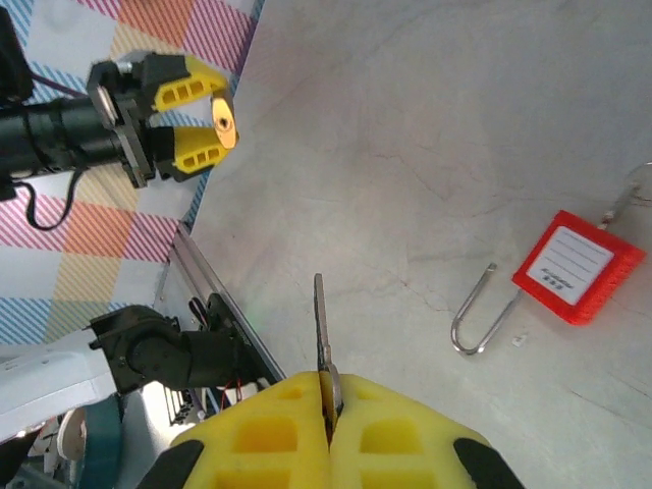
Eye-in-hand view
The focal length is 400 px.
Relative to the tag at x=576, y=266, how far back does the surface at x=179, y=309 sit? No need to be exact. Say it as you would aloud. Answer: eighteen inches
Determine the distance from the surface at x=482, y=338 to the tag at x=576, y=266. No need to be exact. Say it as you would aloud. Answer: three inches
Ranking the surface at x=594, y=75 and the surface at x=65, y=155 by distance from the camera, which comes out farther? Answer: the surface at x=65, y=155
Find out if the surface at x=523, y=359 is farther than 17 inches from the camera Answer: no
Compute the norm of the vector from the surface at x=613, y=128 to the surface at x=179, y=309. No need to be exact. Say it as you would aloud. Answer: twenty-four inches
